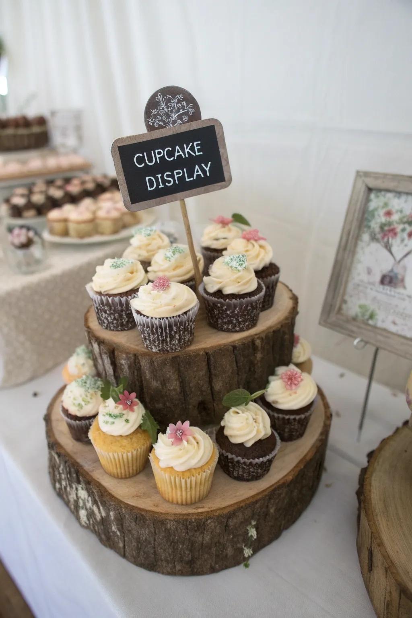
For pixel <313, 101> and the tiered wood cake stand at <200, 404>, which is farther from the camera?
That's pixel <313, 101>.
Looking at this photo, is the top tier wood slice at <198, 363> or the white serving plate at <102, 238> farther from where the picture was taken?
I think the white serving plate.
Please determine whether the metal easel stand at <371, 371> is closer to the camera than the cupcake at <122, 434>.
no
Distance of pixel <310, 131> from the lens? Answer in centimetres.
Around 83.4 centimetres.
